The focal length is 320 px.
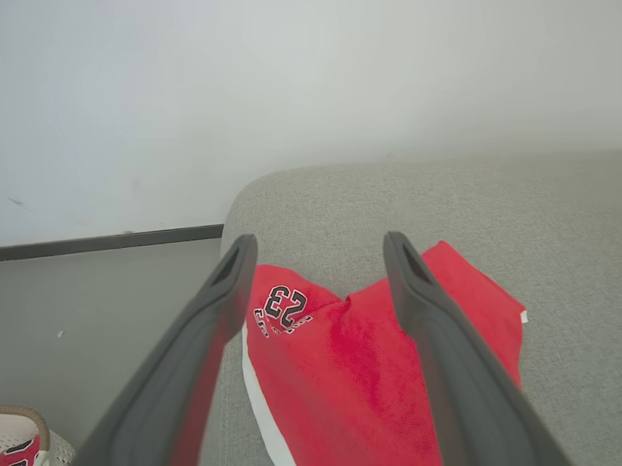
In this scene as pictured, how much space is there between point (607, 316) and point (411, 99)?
0.417m

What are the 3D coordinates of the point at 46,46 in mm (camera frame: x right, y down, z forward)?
(-369, -260, 418)

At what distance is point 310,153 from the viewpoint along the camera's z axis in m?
0.600

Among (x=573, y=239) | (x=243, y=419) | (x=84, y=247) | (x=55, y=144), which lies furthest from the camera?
(x=84, y=247)

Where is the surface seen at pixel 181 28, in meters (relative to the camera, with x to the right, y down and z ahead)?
(-0.180, -0.284, 0.431)

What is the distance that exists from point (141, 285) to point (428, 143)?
659 mm

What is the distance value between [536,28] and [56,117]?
2.502 ft

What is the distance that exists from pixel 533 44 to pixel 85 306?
0.953 metres

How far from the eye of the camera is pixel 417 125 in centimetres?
59.2

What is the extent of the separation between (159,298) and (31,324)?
0.845ft

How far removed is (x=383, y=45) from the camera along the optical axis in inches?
19.13

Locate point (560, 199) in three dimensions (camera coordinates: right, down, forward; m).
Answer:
(0.293, -0.040, 0.376)

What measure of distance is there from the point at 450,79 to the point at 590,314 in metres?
0.414

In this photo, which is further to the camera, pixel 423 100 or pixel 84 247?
pixel 84 247

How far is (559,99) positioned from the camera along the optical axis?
58.4 centimetres

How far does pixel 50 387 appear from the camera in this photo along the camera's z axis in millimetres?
532

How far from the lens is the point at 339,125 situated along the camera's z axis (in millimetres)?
570

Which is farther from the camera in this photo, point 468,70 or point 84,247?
point 84,247

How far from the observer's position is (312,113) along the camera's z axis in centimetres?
54.8

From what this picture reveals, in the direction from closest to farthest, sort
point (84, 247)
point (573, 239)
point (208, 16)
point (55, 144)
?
point (573, 239) → point (208, 16) → point (55, 144) → point (84, 247)

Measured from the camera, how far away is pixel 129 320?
24.51 inches

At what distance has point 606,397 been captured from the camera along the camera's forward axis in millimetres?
247
